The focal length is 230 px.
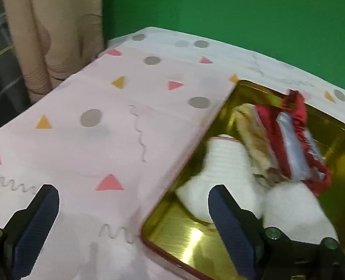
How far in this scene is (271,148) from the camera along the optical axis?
0.670 ft

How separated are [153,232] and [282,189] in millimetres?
121

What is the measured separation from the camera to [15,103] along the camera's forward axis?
60.1 cm

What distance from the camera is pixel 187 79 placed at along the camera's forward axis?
0.363m

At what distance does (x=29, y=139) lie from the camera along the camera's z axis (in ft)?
0.858

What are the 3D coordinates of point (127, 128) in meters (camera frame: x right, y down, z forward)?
(-0.058, -0.015, 0.285)

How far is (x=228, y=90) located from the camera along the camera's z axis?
0.345m

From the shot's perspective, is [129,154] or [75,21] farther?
[75,21]

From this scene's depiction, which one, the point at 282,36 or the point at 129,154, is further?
the point at 282,36

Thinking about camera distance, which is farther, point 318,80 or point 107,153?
point 318,80

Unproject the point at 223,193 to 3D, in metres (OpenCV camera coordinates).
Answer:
(0.026, 0.027, 0.109)

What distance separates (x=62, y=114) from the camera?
0.976 feet

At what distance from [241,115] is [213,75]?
131 mm

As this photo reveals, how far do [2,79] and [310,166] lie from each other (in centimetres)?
76.3

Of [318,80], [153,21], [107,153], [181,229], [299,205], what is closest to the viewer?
[299,205]

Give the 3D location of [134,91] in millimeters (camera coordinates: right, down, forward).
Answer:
(-58, -74, 336)

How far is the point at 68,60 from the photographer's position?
419 mm

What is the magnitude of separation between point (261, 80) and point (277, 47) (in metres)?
0.114

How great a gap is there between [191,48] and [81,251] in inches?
16.01

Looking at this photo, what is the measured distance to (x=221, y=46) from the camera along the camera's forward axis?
447 millimetres

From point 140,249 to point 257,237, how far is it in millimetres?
141

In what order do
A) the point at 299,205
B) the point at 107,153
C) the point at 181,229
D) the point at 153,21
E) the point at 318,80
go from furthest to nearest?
the point at 153,21
the point at 318,80
the point at 107,153
the point at 181,229
the point at 299,205

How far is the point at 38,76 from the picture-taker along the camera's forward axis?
40.8 cm
